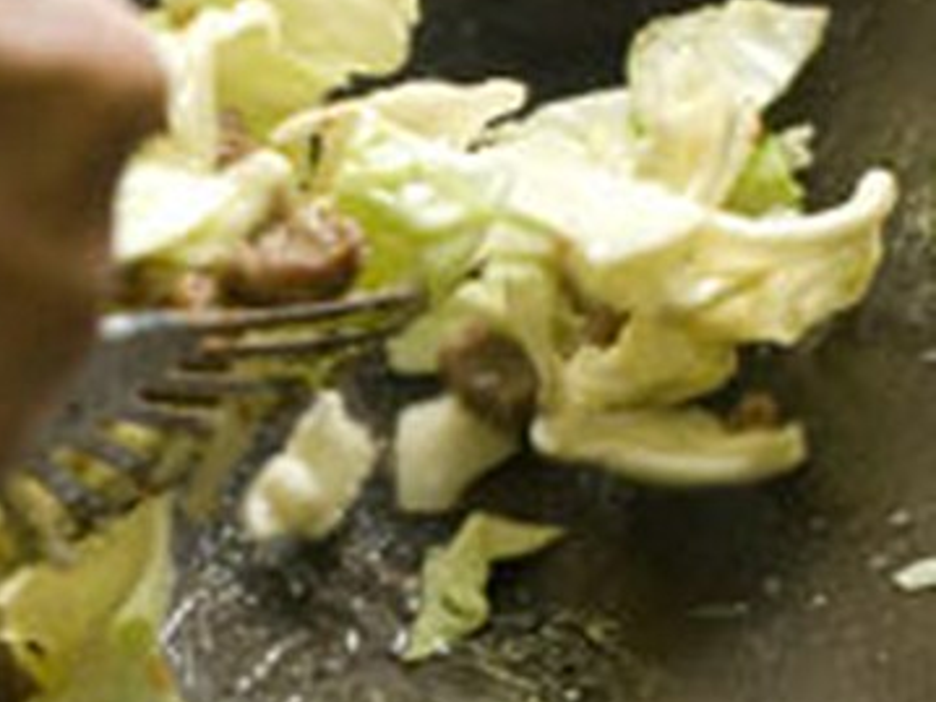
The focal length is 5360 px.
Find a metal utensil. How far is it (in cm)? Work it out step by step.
Location: (178, 400)
Endpoints: (1, 499), (408, 290)
Apparent span = √((408 − 1)² + (499 − 290)²) = 458 px
Real span ≈ 6.4 cm
Depth = focal length × real span ÷ apparent span = 5360 × 6.4 ÷ 458 = 74.9 cm
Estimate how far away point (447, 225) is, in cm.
84.9
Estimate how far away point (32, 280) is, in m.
0.573
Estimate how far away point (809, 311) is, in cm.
89.2
